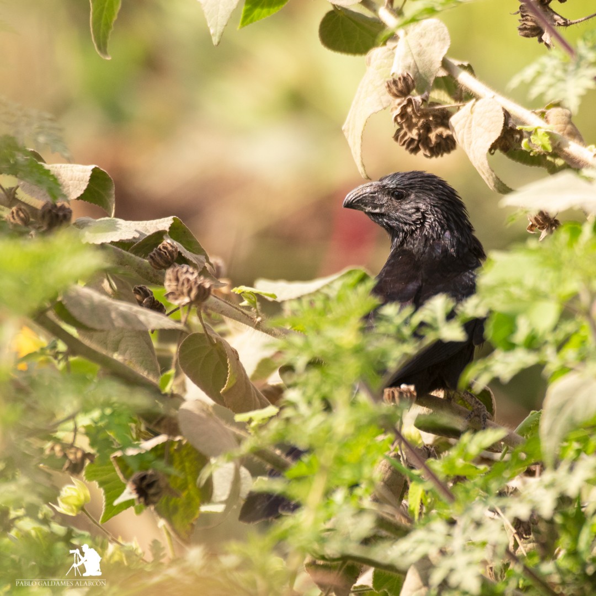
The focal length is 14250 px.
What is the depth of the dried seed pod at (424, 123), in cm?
833.3
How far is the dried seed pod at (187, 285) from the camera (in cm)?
699.5
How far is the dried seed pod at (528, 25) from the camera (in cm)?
832.1
